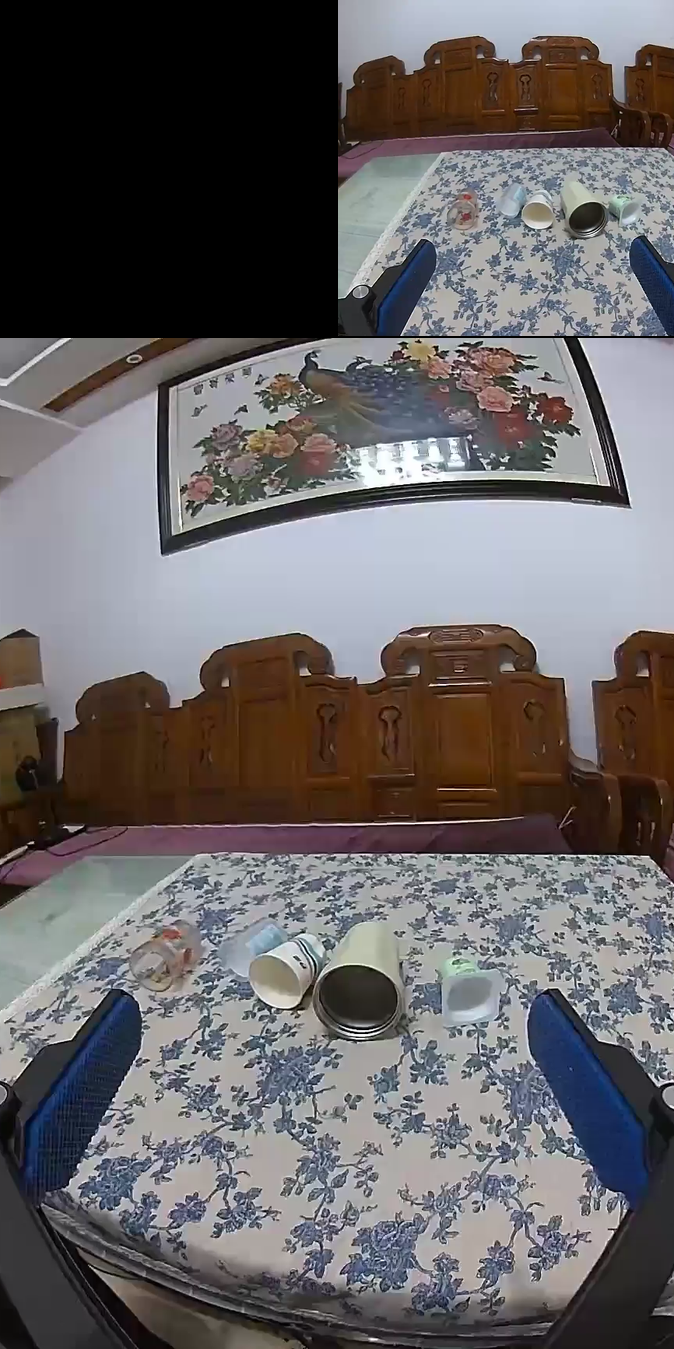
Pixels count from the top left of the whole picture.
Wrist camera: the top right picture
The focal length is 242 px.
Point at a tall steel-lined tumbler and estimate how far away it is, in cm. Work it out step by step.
Location: (583, 208)
Edges: (565, 226), (593, 196)
Apparent span = sqrt((593 - 565)^2 + (226 - 196)^2) = 41 px
Real span: about 8.6 cm
Distance = focal length * real span / apparent span = 242 * 8.6 / 41 = 50.8 cm
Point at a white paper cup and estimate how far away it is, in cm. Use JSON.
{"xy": [539, 209], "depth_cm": 52.9}
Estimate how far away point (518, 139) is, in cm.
144.2
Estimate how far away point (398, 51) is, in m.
1.462
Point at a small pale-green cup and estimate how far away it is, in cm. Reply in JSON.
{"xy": [626, 208], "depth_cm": 52.5}
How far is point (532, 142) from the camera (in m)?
1.382
